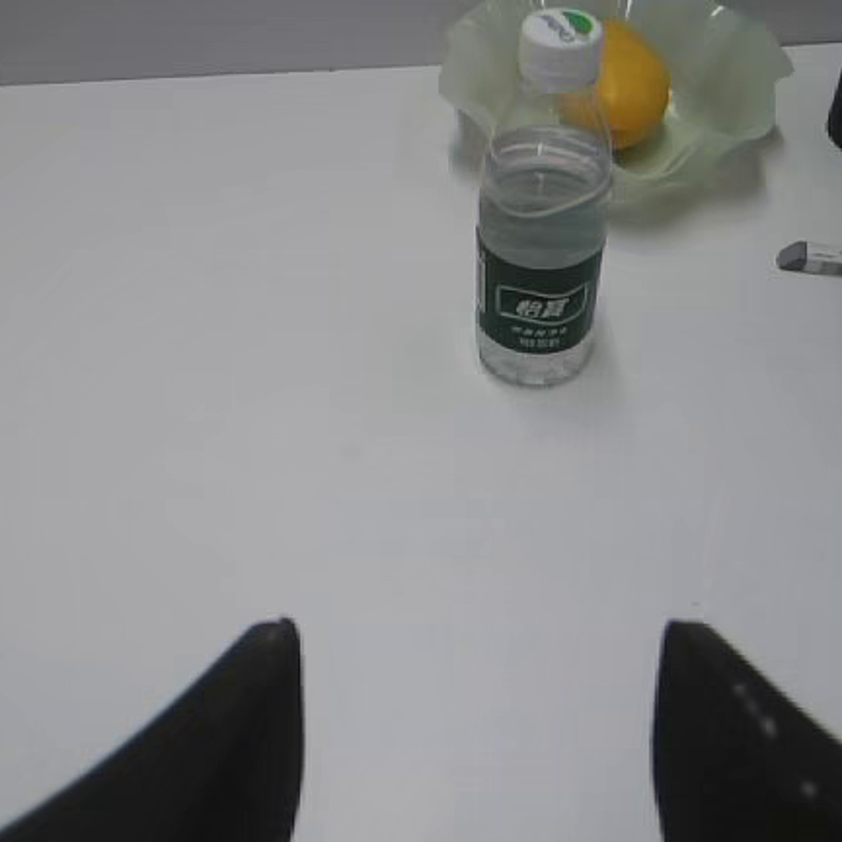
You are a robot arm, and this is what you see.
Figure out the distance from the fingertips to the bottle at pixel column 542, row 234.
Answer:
Approx. 31.7 cm.
